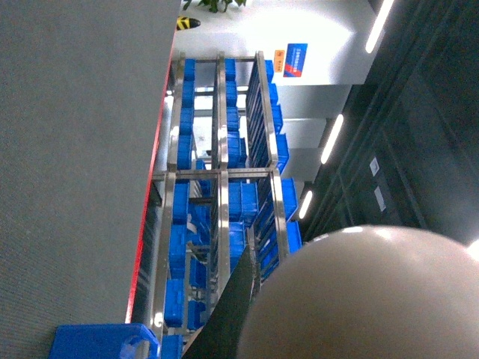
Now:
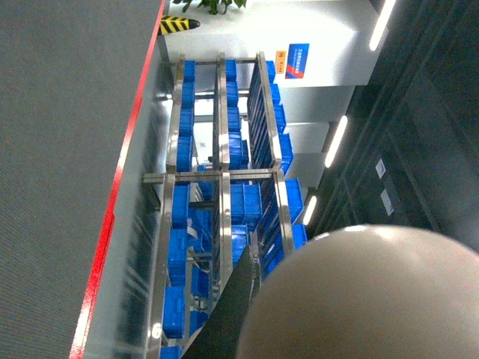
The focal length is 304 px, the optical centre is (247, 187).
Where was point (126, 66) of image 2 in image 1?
[148, 116]
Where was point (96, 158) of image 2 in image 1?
[133, 199]
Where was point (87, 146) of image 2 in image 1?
[128, 193]
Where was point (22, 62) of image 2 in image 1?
[96, 152]
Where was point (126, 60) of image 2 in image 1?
[148, 111]
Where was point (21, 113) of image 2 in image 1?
[97, 187]
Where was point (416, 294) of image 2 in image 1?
on the gripper
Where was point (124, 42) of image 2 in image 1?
[147, 97]
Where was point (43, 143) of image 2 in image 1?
[107, 201]
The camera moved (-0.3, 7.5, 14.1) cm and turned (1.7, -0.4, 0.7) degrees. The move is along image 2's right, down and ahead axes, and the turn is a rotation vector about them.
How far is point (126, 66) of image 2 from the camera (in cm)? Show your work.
Same point in image 1: (148, 116)
Lens distortion: small
Without the rotation = (148, 116) rotated by (-1.7, 0.4, -0.7) degrees = (150, 127)
Disparity in y = 127 - 66 = 61 px
Pixels from centre = 127 - 187 = -60 px
Depth = (focal length * move down - pixels from centre * move ahead) / disparity = (304 * 7.5 - (-60) * 14.1) / 61 = (2280 - (-846)) / 61 = 3126 / 61 = 51.2 cm
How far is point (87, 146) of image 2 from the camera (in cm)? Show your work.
Same point in image 1: (128, 193)
Lens distortion: small
Without the rotation = (128, 193) rotated by (-1.7, 0.4, -0.7) degrees = (130, 203)
Disparity in y = 203 - 146 = 57 px
Pixels from centre = 203 - 187 = 16 px
Depth = (focal length * move down - pixels from centre * move ahead) / disparity = (304 * 7.5 - 16 * 14.1) / 57 = (2280 - 225.6) / 57 = 2054.4 / 57 = 36.0 cm
